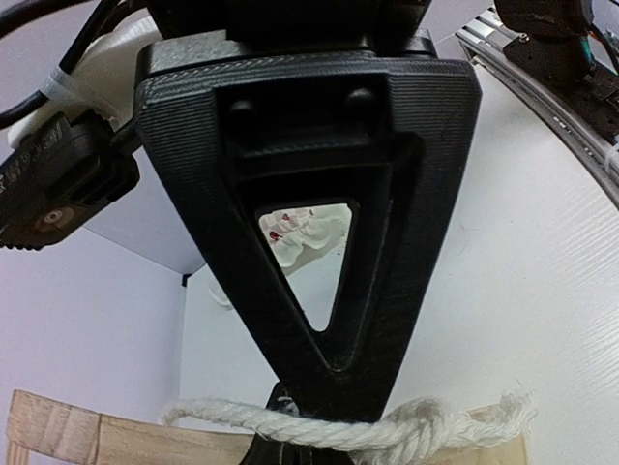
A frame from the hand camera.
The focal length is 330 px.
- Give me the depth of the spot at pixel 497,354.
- Roughly 232 mm.
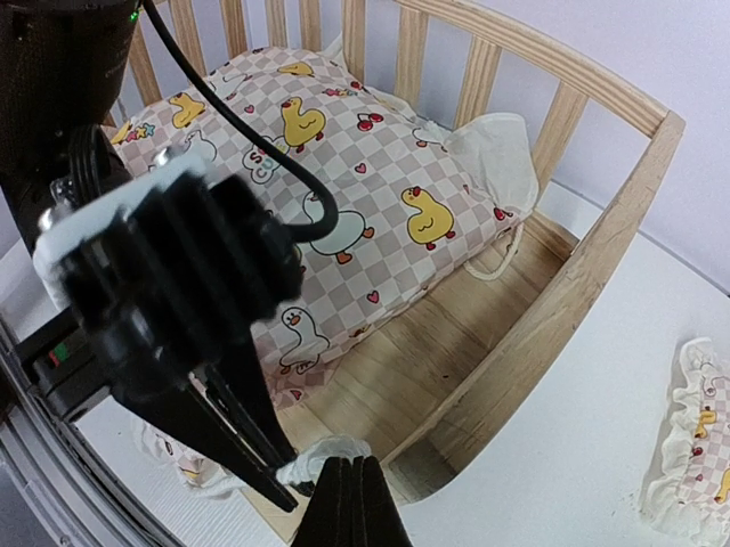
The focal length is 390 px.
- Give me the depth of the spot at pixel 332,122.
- Roughly 311 mm.
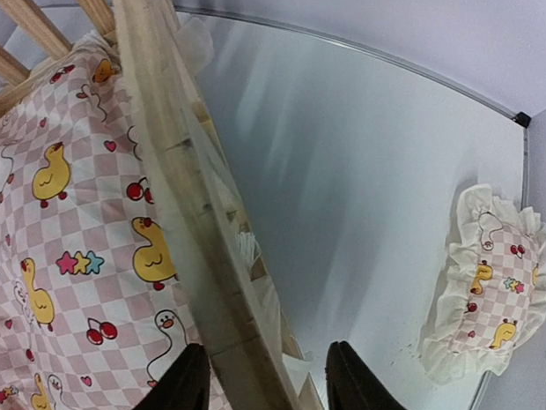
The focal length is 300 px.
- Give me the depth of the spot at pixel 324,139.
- Roughly 402 mm.
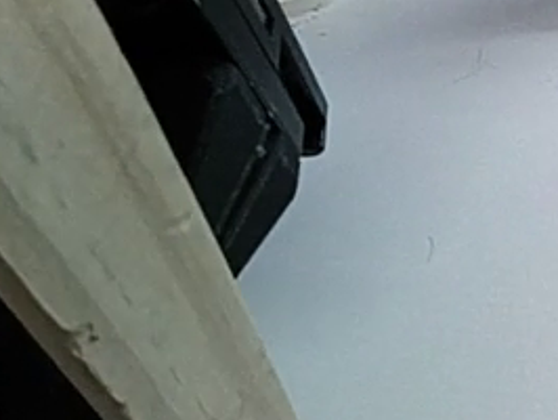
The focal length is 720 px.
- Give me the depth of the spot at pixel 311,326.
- Roughly 345 mm.
